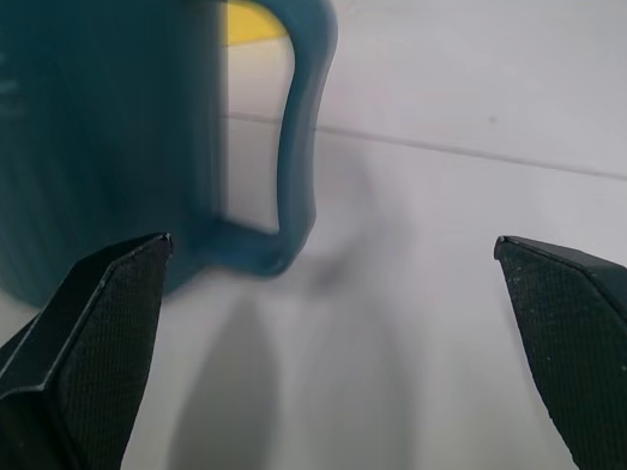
Operator: Which is the far one, the spot at pixel (41, 269) or the spot at pixel (209, 307)?
Robot: spot at pixel (209, 307)
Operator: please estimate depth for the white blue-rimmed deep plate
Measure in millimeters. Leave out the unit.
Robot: No white blue-rimmed deep plate visible
Operator: Report the depth value at the spot at pixel (621, 275). Measure in millimeters. Leave out the unit.
Robot: 76
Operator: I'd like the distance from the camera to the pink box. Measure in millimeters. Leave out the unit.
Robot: Pink box not visible
